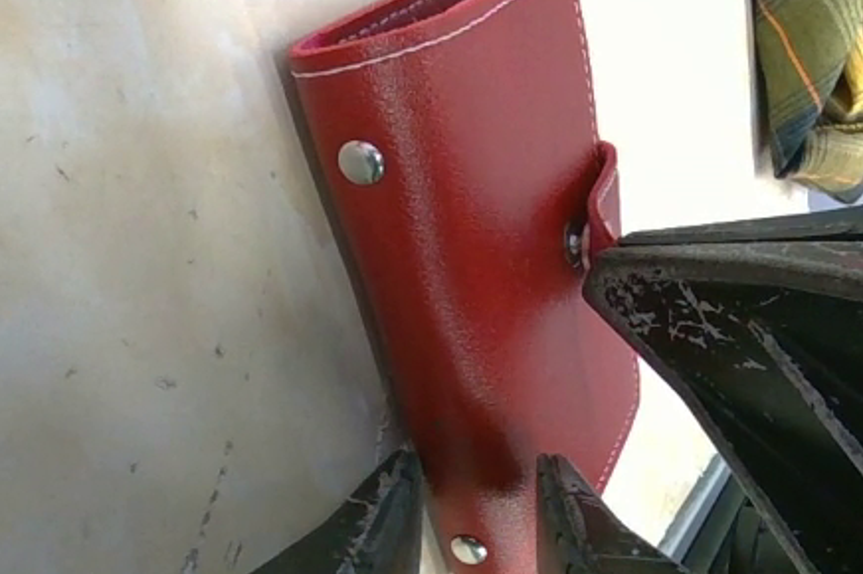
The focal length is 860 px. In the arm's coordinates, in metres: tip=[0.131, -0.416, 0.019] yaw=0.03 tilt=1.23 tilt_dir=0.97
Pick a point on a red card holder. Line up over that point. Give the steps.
Red card holder: at (470, 165)
Where the gripper would land: (469, 469)
Error right in the picture ≈ -0.017 m
Error up in the picture ≈ 0.050 m
Picture right, in the arm's axes = (cos(yaw), sin(yaw)) = (cos(0.03), sin(0.03)) = (1.000, 0.030)
Picture up, in the arm's axes = (-sin(yaw), cos(yaw)) = (-0.030, 1.000)
Move = error right * picture right + error up * picture up = -0.017 * (1.000, 0.030) + 0.050 * (-0.030, 1.000) = (-0.019, 0.049) m
Goal = tip + move = (0.131, -0.416) + (-0.019, 0.049) = (0.112, -0.367) m
Distance to move = sqrt((-0.019)^2 + 0.049^2) = 0.053 m
Lined up before moving (within 0.02 m)? 0.053 >= 0.02, so no
